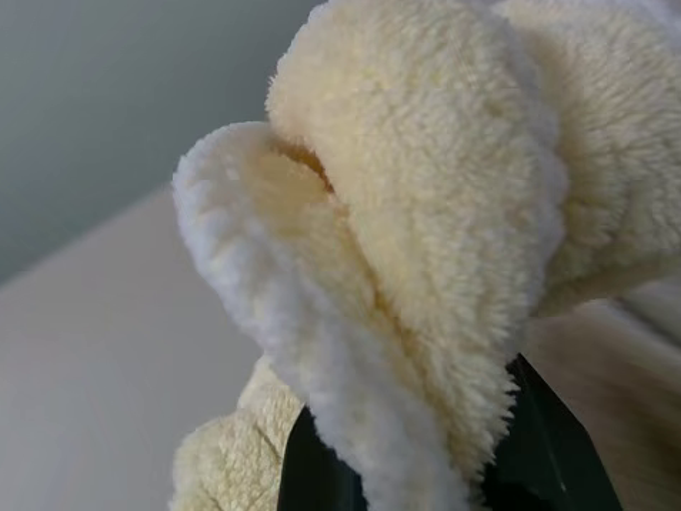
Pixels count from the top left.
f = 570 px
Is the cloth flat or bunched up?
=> Bunched up
I want to know how far the spot at (576, 136) is from the camera. Report lengths in cm. Roughly is fine. Tell me briefly.
=> 7 centimeters.
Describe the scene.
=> A fluffy, pale cloth fills much of the view, hanging close to the camera with dark gripper fingers at the bottom. Behind it are a plain grey surface, a grey-green area at the upper left and a blurry brownish area at the lower right.
In this picture, how far from the camera is the towel at (470, 219)? Report lengths in cm. Roughly is fine. Tell me briefly.
=> Approximately 6 centimeters.
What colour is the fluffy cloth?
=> Cream or pale yellow
What depth does the camera see the spot at (419, 351) at? Report lengths in cm. Roughly is fine. Tell me briefly.
=> About 6 centimeters from the camera.
What's the depth of the spot at (476, 350) in this frame? Report lengths in cm. Roughly is fine. Tell me briefly.
=> Approximately 6 centimeters.
